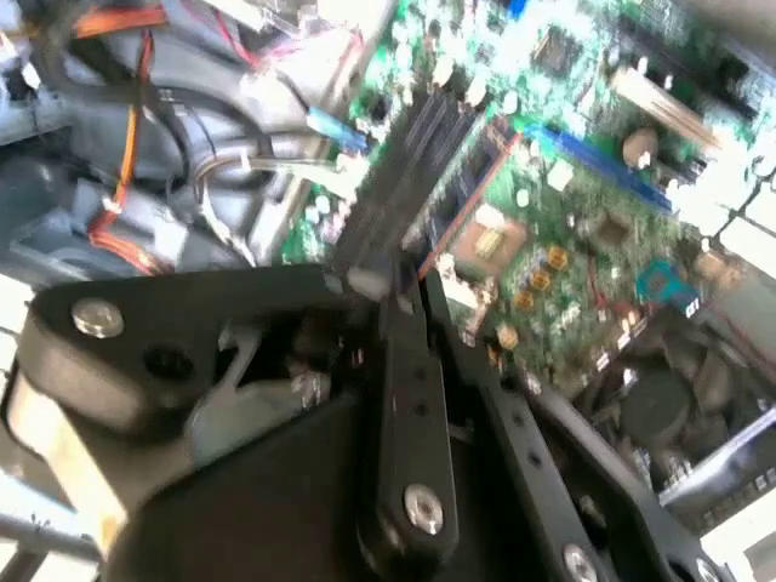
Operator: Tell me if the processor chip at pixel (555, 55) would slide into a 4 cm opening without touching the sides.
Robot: Yep.
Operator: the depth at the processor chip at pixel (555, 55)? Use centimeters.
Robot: About 26.1 cm.
